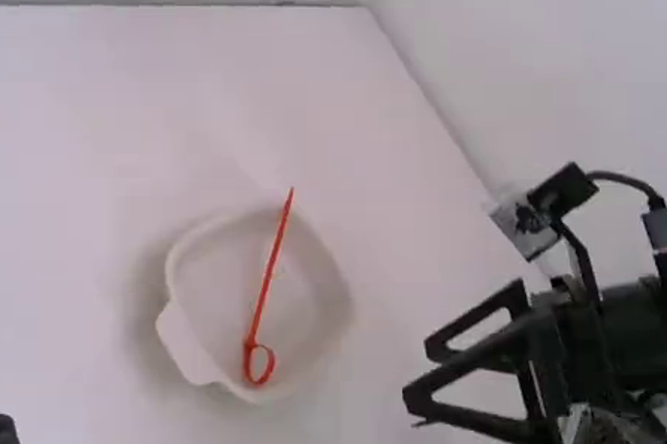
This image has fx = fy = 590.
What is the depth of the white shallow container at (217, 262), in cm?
46.9
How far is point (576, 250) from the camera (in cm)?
32.4
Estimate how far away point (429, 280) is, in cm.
72.8
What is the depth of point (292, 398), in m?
0.494
